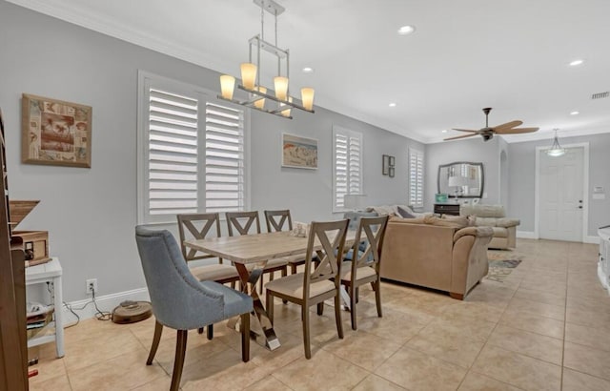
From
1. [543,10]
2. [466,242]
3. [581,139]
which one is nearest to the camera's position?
[543,10]

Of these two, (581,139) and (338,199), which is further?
(581,139)

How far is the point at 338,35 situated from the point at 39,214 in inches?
122

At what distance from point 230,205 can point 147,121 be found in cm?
129

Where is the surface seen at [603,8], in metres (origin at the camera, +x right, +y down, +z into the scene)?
(2.47, -1.55, 2.54)

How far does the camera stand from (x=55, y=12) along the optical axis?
2549 mm

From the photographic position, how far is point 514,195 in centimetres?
804

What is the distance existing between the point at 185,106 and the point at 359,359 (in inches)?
116

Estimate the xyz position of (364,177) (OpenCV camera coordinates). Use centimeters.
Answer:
(117, -35, 602)

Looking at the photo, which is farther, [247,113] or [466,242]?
[247,113]

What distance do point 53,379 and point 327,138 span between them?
431cm

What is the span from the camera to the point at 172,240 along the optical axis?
1.67 metres

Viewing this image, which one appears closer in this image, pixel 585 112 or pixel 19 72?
pixel 19 72

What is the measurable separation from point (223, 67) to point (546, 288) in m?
4.75

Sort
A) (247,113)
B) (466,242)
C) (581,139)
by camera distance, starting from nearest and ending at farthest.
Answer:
(466,242) → (247,113) → (581,139)

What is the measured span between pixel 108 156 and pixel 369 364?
2.82 metres

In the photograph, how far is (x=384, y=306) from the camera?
3.15 metres

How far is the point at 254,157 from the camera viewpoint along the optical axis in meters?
4.01

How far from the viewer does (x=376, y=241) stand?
9.04 ft

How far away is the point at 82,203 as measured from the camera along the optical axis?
8.87 feet

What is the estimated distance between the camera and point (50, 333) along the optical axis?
2.16 meters

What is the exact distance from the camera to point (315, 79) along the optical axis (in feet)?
13.9

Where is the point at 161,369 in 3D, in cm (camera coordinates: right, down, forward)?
(-94, 114, 201)
